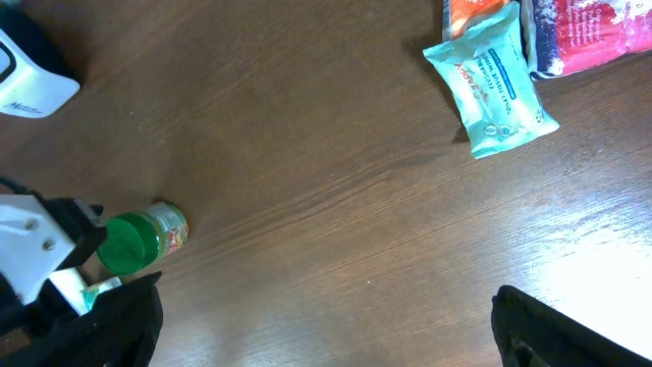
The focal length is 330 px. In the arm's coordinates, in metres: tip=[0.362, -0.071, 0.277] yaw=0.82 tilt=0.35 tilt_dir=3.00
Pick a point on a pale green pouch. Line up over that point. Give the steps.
Pale green pouch: pixel (479, 61)
Going straight down, the gripper lands at: (375, 178)
Gap right in the image ≈ 0.089 m
Gap up in the image ≈ 0.112 m
Image right, in the arm's axes = (cos(yaw), sin(yaw)) = (cos(0.82), sin(0.82)) = (0.682, 0.731)
Image up, in the arm's axes = (-sin(yaw), cos(yaw)) = (-0.731, 0.682)
Move = gap right × image right + gap up × image up = 0.089 × (0.682, 0.731) + 0.112 × (-0.731, 0.682) = (-0.021, 0.141) m
New position = tip + move = (0.362, -0.071) + (-0.021, 0.141) = (0.341, 0.070) m
Length of the move = √((-0.021)² + 0.141²) = 0.143 m
Lined up already (within 0.02 m)? 0.143 ≥ 0.02, so no
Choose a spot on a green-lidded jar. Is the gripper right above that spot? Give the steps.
Green-lidded jar: pixel (148, 232)
Going straight down, the gripper lands at: (375, 178)
Gap right in the image ≈ -0.240 m
Gap up in the image ≈ -0.059 m
Image right, in the arm's axes = (cos(yaw), sin(yaw)) = (cos(0.82), sin(0.82)) = (0.682, 0.731)
Image up, in the arm's axes = (-sin(yaw), cos(yaw)) = (-0.731, 0.682)
Move = gap right × image right + gap up × image up = -0.240 × (0.682, 0.731) + (-0.059) × (-0.731, 0.682) = (-0.121, -0.216) m
New position = tip + move = (0.362, -0.071) + (-0.121, -0.216) = (0.241, -0.287) m
Length of the move = √((-0.121)² + (-0.216)²) = 0.248 m
Lined up (within 0.02 m)? 0.248 ≥ 0.02, so no
